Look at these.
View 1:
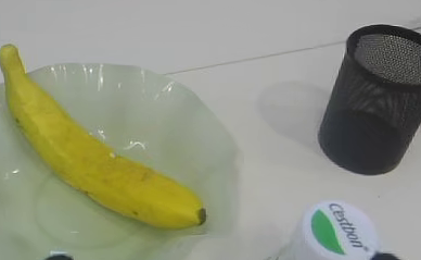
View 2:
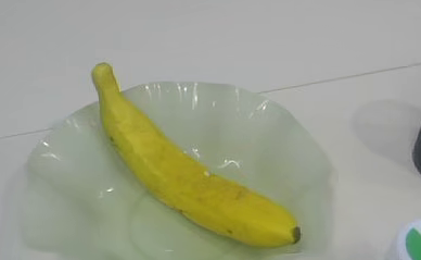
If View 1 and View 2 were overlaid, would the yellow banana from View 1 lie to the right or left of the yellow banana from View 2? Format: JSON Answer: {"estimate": "left"}
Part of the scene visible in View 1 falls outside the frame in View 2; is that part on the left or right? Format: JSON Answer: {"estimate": "right"}
